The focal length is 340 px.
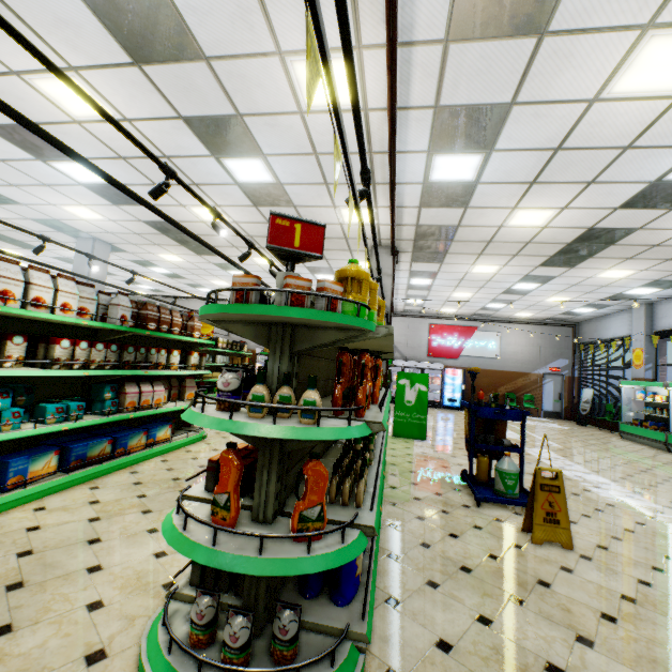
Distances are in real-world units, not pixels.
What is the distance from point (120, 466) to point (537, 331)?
1896 centimetres

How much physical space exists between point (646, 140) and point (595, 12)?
237 cm

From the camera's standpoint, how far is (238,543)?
5.57ft

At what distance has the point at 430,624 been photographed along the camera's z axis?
2292 mm

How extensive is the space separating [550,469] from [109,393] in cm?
542

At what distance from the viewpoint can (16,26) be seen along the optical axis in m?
3.70

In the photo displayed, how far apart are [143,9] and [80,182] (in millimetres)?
5099

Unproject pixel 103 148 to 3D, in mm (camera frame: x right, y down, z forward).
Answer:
(-3986, -3215, 5846)

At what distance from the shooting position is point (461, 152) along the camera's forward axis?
5132mm

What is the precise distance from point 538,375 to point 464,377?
387 cm

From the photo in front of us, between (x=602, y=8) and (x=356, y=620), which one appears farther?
(x=602, y=8)

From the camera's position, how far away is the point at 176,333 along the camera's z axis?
571 centimetres

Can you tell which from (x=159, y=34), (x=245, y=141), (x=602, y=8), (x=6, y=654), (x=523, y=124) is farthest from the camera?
(x=245, y=141)

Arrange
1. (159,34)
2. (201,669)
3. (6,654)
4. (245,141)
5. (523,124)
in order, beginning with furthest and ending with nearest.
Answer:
1. (245,141)
2. (523,124)
3. (159,34)
4. (6,654)
5. (201,669)

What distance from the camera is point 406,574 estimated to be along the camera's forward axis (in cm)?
284

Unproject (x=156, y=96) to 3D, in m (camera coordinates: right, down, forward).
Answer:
(-2.39, -3.19, 4.55)

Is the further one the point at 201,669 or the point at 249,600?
the point at 249,600

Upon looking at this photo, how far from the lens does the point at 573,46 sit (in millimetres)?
3388

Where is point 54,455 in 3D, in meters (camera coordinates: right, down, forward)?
(-3.18, 1.34, 3.86)

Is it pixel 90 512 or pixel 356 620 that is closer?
pixel 356 620

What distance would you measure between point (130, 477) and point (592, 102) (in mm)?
7292

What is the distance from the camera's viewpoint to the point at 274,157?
5.68m

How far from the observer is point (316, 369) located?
2.87 meters
